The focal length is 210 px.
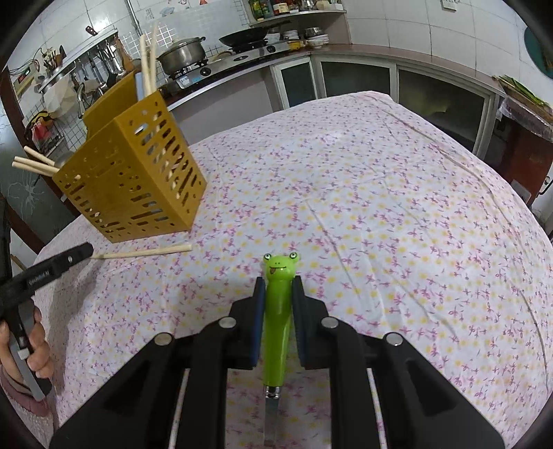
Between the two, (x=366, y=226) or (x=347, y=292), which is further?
(x=366, y=226)

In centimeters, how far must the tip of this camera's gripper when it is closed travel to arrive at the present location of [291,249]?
3.4

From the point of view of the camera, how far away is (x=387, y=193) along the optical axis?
0.164 metres

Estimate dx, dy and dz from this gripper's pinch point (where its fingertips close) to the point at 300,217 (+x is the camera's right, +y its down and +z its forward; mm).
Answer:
(18, -44, 43)

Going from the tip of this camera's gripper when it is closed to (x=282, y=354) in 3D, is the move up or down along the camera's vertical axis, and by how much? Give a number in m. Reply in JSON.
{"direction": "down", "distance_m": 0.030}

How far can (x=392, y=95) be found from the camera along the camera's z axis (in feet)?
2.676

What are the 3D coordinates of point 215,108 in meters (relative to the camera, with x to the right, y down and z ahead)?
(-0.307, -0.592, 0.913)

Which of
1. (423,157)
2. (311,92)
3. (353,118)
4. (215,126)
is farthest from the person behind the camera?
(311,92)

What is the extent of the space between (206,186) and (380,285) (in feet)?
0.680

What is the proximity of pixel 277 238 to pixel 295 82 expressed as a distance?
124.1 cm

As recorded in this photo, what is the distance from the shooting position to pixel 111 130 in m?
0.112

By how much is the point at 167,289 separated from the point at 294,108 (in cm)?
32.9

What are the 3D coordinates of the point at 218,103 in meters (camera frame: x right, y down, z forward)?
(-0.290, -0.616, 0.909)

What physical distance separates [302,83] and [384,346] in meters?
1.378

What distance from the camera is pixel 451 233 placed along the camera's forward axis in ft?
0.407

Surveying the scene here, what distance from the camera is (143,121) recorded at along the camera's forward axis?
0.138 m

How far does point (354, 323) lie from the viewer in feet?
0.366

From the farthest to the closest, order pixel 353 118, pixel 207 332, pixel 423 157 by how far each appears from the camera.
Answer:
1. pixel 353 118
2. pixel 423 157
3. pixel 207 332

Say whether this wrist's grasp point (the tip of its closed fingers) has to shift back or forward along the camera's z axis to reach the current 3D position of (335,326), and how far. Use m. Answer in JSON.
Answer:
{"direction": "back", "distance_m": 0.056}

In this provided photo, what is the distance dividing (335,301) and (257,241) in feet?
0.251

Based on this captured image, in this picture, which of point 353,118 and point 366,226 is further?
point 353,118

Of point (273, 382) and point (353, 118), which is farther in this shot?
point (353, 118)

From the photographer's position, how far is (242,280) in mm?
150

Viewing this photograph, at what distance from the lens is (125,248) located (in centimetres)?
21.4

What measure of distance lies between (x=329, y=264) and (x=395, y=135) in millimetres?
190

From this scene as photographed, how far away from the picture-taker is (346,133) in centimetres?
23.6

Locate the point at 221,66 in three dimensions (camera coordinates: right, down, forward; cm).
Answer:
(-27.2, -78.3, 79.8)
